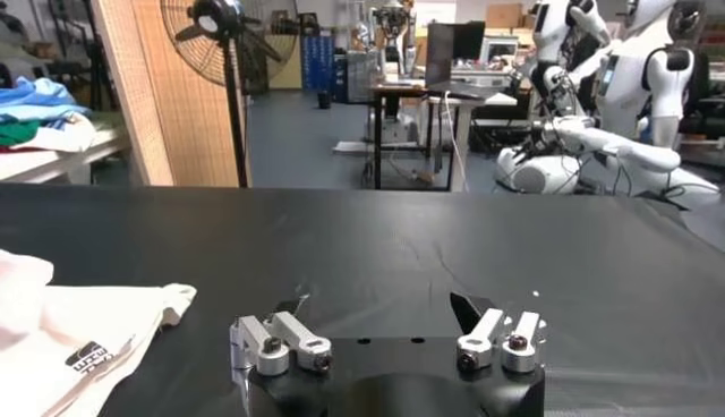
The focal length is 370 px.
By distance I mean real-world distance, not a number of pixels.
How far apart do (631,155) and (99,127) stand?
1734 millimetres

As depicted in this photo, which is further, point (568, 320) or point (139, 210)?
point (139, 210)

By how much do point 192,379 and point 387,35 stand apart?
4.079m

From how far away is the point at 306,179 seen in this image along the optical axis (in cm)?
293.3

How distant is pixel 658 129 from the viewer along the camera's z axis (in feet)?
4.433

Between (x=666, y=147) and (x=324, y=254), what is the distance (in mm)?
1501

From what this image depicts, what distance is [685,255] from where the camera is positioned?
1.434ft

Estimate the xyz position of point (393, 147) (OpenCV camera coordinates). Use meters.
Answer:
(0.277, -0.637, 3.575)

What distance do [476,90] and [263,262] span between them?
1442 millimetres

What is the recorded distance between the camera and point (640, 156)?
133.1 centimetres

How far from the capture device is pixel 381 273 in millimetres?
409

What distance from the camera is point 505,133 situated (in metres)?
3.747

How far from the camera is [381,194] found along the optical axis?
1.970 feet

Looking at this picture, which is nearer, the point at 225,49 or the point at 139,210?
the point at 139,210

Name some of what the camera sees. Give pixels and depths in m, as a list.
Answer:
- small dark logo (87, 356): 0.264 m

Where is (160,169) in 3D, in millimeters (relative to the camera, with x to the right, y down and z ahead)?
(-720, -159, 1306)

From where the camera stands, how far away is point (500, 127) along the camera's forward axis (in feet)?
12.387

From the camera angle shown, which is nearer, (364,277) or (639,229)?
(364,277)
